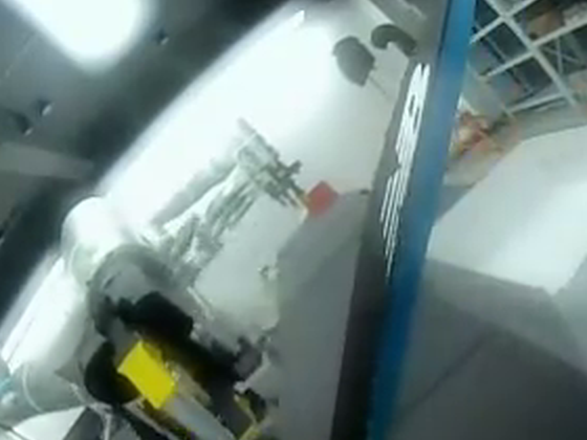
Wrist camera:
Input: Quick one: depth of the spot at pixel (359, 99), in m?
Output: 4.665 meters
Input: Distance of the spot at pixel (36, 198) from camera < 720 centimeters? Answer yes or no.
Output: yes
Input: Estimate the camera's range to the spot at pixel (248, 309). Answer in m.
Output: 4.396 meters
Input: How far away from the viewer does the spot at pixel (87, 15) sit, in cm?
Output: 211.9 centimeters
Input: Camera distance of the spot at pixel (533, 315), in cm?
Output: 35.1 centimeters
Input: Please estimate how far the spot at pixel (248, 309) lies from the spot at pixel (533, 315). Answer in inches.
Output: 164.5 inches
